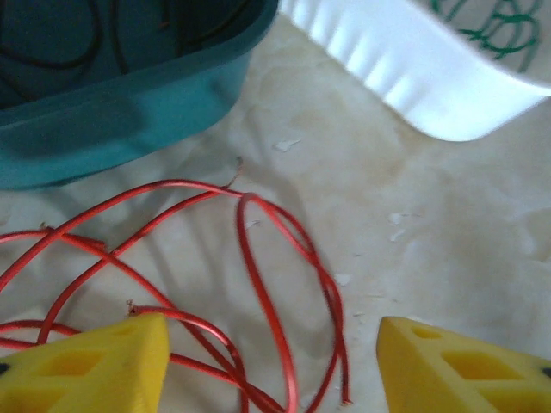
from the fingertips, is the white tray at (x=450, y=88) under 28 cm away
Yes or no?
Yes

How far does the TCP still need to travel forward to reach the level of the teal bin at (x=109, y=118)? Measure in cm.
4.8

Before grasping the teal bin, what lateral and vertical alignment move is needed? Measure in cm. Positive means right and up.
-5.6, 4.9

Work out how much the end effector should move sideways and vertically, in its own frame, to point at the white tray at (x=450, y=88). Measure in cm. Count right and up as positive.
8.7, 5.3

